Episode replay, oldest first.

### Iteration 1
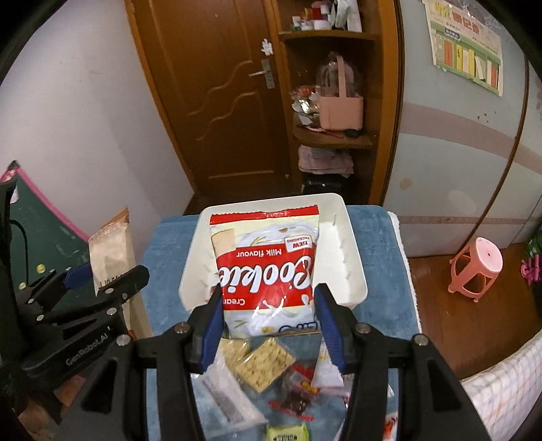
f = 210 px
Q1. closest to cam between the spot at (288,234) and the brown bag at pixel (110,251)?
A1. Between the spot at (288,234) and the brown bag at pixel (110,251), the one more in the foreground is the spot at (288,234).

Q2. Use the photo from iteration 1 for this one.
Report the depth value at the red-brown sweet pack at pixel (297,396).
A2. Relative to the camera, the red-brown sweet pack at pixel (297,396) sits at a depth of 24.5 cm.


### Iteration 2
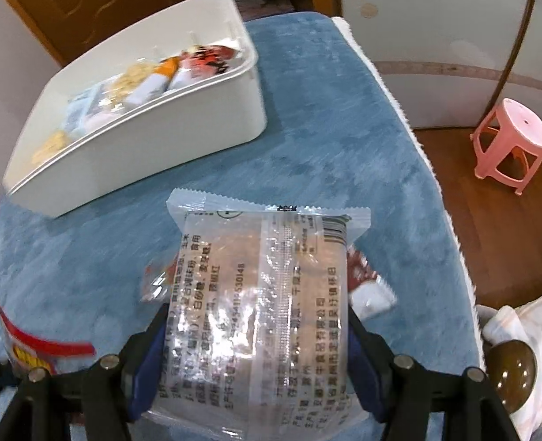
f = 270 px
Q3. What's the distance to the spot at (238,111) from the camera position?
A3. From the look of it, the spot at (238,111) is 20.3 cm from the camera.

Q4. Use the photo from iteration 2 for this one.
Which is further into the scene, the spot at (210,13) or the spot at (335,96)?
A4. Measured from the camera, the farther of the spot at (210,13) and the spot at (335,96) is the spot at (210,13).

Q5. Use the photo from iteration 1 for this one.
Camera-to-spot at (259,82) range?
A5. From the lens, the spot at (259,82) is about 98.8 cm away.

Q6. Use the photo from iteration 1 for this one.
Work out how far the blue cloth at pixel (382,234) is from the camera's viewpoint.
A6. The estimated depth of the blue cloth at pixel (382,234) from the camera is 44.1 cm.

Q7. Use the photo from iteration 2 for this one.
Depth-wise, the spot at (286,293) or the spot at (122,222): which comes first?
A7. In the depth comparison of the spot at (286,293) and the spot at (122,222), the closer one is the spot at (286,293).

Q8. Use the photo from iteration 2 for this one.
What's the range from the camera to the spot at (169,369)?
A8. The range from the camera to the spot at (169,369) is 8.5 cm.

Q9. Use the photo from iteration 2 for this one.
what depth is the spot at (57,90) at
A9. The picture puts the spot at (57,90) at a depth of 30.0 cm.

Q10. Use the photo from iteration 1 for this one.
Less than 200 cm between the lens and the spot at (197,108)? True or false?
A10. true

